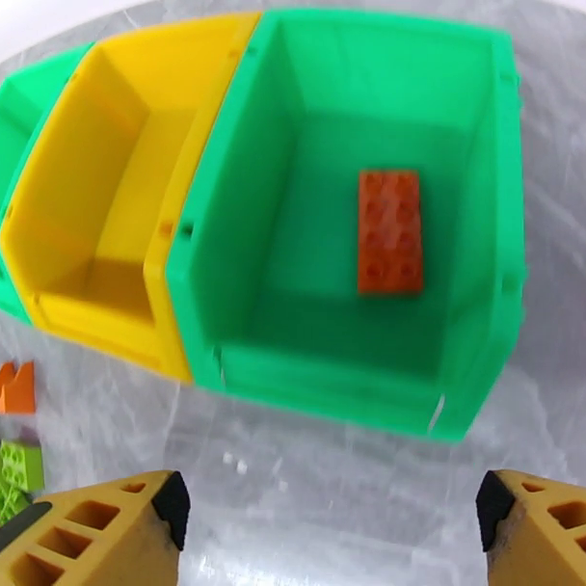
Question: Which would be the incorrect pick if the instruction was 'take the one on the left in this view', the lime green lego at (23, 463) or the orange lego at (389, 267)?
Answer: the orange lego

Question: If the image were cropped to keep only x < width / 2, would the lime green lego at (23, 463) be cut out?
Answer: no

